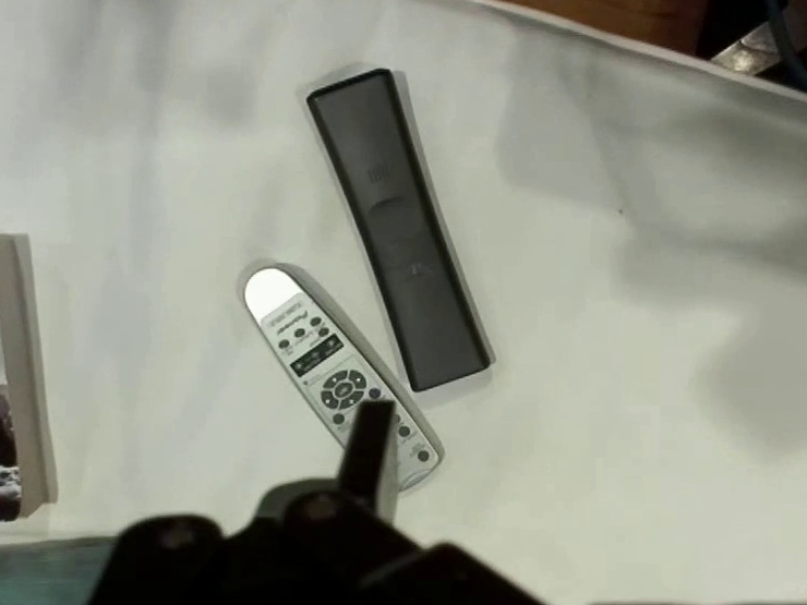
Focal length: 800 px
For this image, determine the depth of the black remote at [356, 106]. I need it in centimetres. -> 46.9 centimetres
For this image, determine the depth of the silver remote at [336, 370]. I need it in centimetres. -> 50.7 centimetres
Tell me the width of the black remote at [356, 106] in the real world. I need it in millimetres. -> 46 millimetres
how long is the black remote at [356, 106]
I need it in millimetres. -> 189 millimetres
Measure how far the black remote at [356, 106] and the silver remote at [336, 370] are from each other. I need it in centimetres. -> 16.1 centimetres
